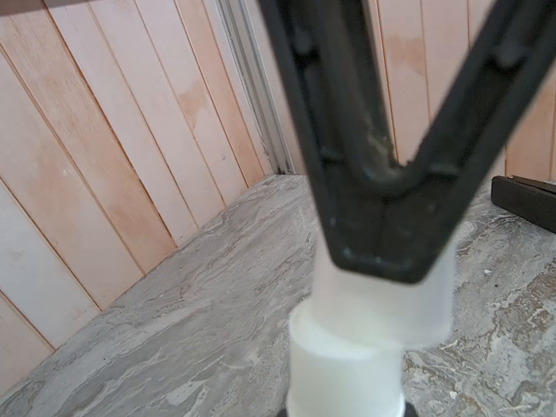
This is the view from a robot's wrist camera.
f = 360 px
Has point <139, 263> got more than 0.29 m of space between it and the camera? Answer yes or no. yes
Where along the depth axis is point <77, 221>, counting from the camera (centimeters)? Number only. 52.9
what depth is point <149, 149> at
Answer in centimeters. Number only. 60.0
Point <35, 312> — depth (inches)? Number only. 19.4
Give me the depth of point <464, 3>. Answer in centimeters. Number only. 48.0
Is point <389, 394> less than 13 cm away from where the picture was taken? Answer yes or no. yes
